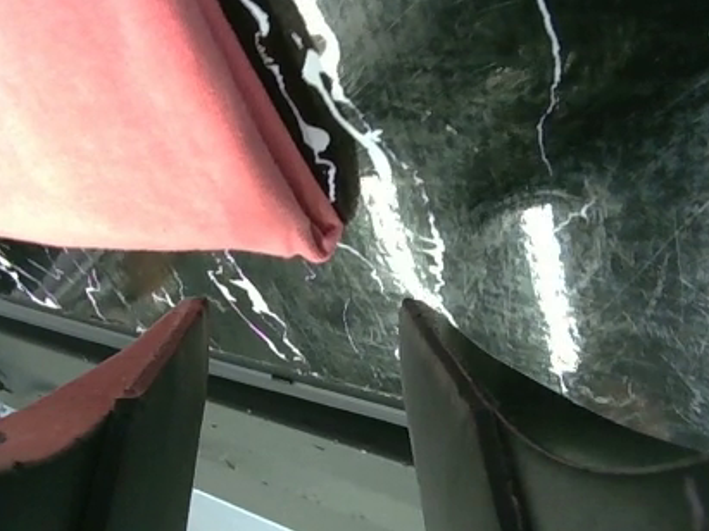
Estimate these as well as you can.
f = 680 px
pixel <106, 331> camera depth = 309 mm.
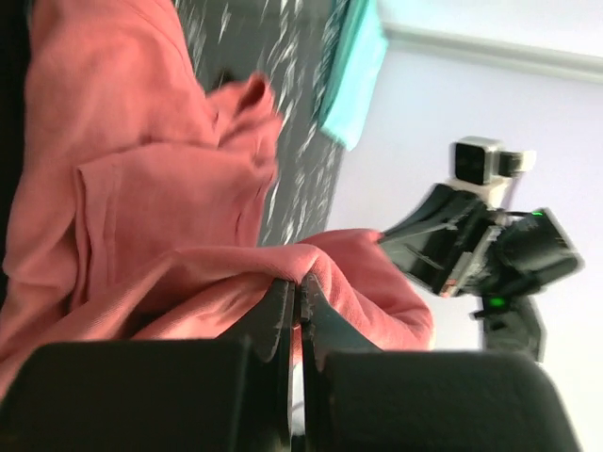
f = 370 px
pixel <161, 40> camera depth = 170 mm.
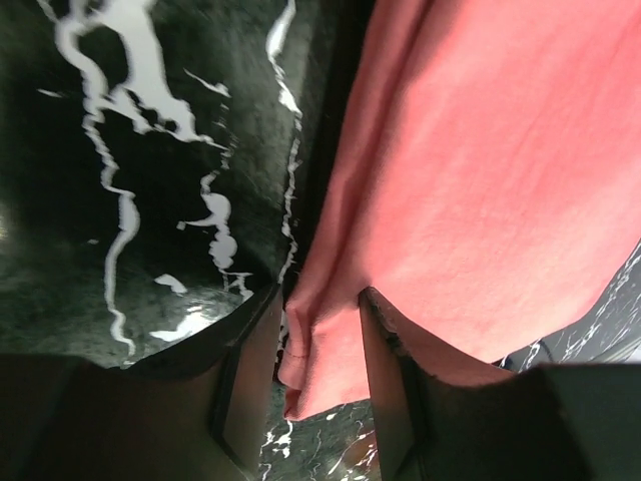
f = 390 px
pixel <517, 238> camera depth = 168 mm.
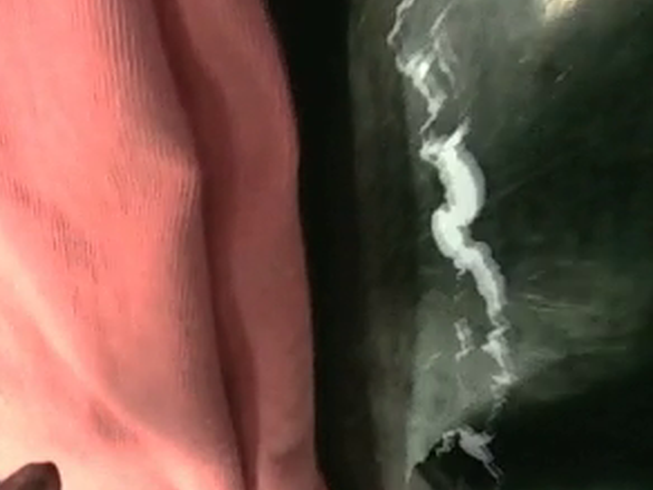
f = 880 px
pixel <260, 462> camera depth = 141 mm.
